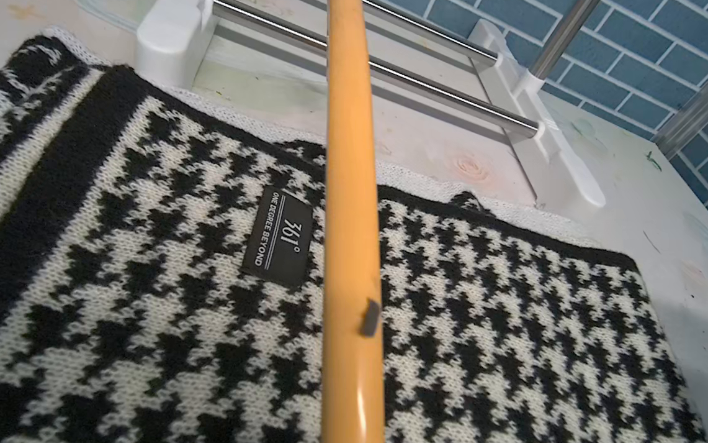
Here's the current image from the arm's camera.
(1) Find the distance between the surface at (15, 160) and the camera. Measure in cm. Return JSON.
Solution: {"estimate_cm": 17.6}
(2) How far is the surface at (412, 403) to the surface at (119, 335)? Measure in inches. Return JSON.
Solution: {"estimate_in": 4.7}
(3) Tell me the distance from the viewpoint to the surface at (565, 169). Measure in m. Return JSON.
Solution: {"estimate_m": 0.378}
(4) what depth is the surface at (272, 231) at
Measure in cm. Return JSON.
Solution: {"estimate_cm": 20.8}
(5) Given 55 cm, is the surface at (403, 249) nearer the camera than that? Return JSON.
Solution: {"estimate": true}
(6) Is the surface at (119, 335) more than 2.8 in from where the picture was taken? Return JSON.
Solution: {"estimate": true}
